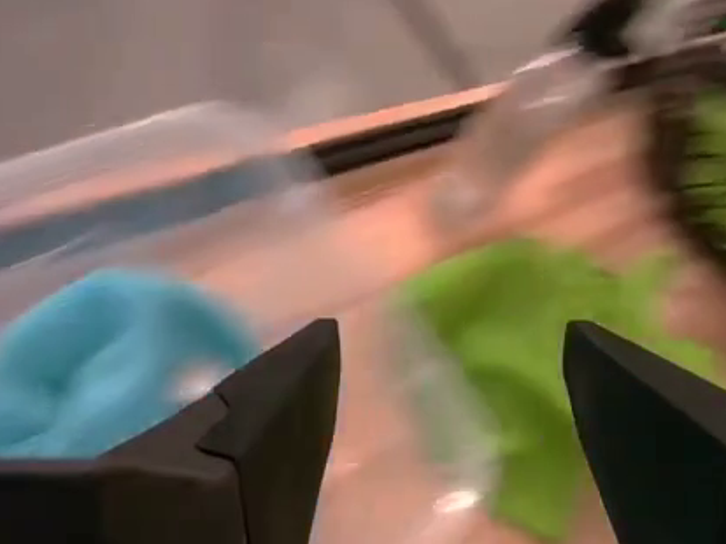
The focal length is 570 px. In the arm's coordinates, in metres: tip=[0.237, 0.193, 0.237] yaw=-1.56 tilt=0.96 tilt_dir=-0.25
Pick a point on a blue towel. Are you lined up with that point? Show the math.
Blue towel: pixel (93, 358)
Going straight down, the gripper lands at: (269, 517)
Offset right in the image ~ -0.089 m
Offset up in the image ~ 0.042 m
Image right, in the arm's axes = (cos(yaw), sin(yaw)) = (cos(-1.56), sin(-1.56)) = (0.011, -1.000)
Image up, in the arm's axes = (-sin(yaw), cos(yaw)) = (1.000, 0.011)
Move = offset right * image right + offset up * image up = -0.089 * (0.011, -1.000) + 0.042 * (1.000, 0.011) = (0.041, 0.089) m
New position = tip + move = (0.237, 0.193) + (0.041, 0.089) = (0.278, 0.282) m
Length of the move = sqrt(0.041**2 + 0.089**2) = 0.098 m
Lined up (within 0.02 m)? 0.098 >= 0.02, so no
